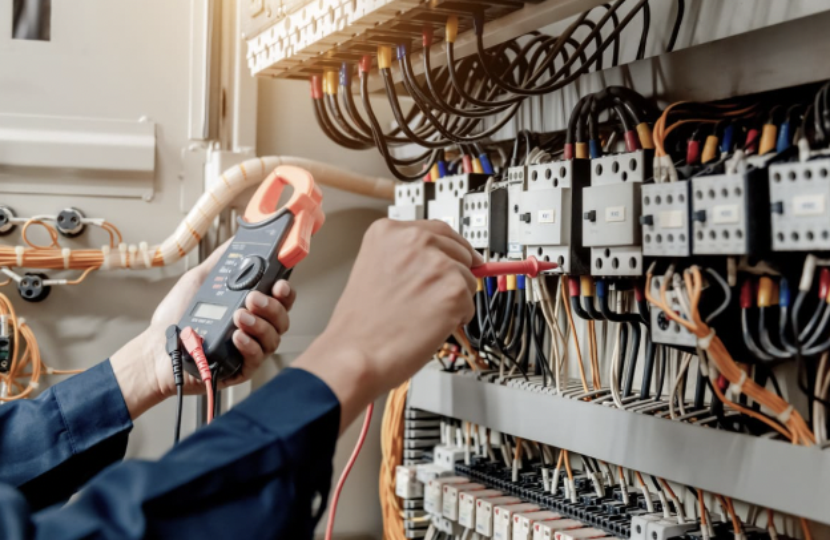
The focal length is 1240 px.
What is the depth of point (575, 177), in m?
1.17
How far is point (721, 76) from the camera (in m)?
1.11
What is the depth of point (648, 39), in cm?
117.1
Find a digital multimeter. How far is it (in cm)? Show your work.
Position in the image: (253, 262)
Edges: (189, 371), (306, 172)
Size in pixels = √((306 − 189)² + (371 − 172)²) = 231 px
Real size ≈ 21.0 cm
Depth = focal length × real size / size in pixels = 1240 × 21.0 / 231 = 112.7 cm
